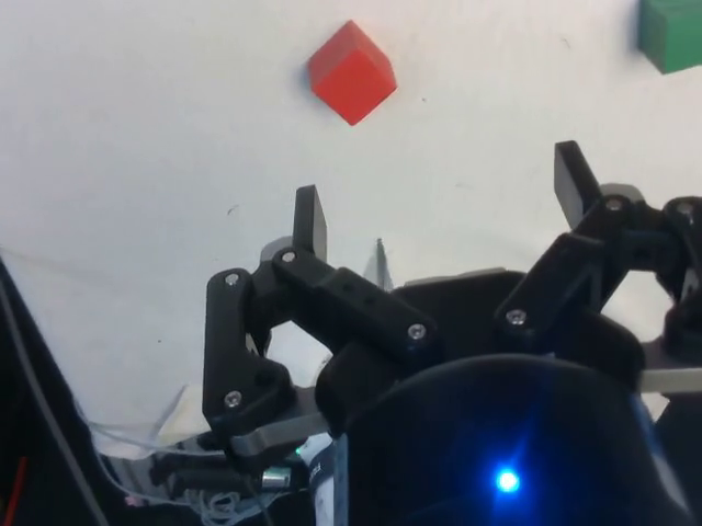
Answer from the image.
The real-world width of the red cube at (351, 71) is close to 7 centimetres.
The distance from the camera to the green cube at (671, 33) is 52 centimetres.
